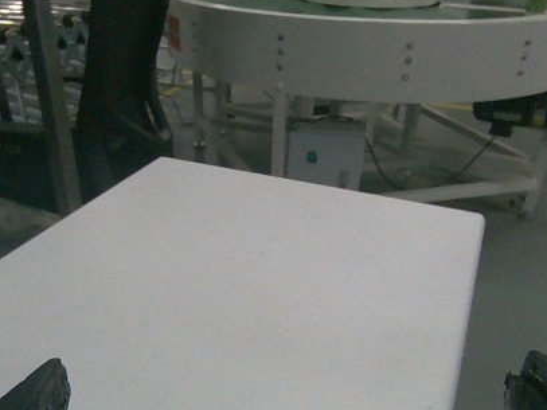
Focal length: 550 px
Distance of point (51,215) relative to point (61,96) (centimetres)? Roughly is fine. 32 cm.
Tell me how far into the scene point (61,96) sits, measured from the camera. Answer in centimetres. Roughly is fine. 111 cm.
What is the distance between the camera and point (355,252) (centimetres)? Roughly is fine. 64 cm.
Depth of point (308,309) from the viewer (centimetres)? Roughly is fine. 54 cm.
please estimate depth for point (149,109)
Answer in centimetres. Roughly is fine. 164 cm.
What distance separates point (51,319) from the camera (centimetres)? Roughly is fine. 51 cm.
